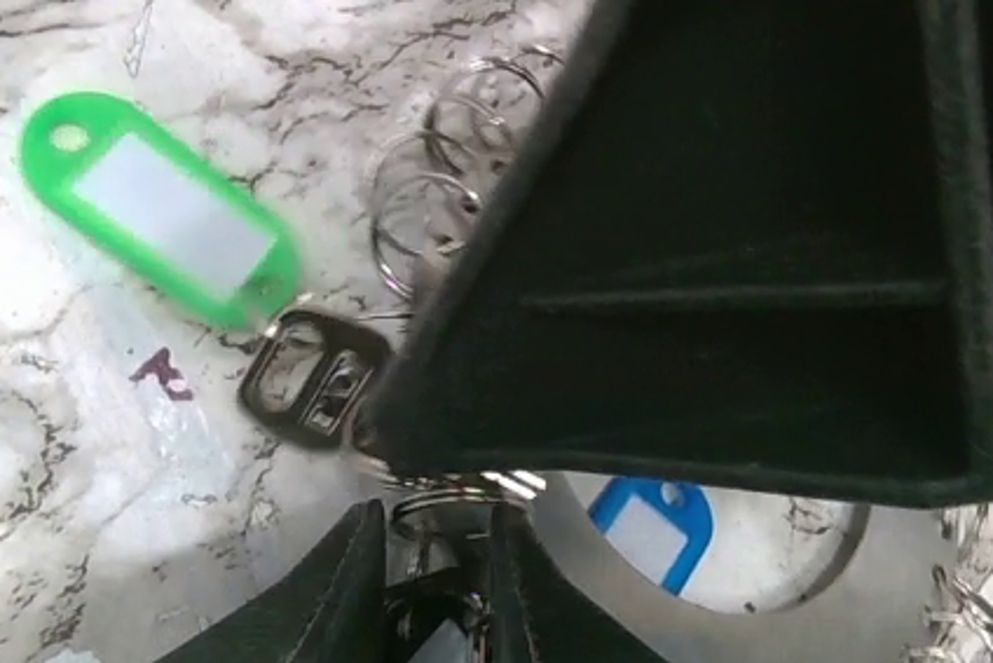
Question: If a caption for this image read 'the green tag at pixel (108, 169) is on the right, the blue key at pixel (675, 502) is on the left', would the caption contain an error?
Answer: yes

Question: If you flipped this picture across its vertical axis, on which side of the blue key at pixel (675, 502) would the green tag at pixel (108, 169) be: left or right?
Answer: right

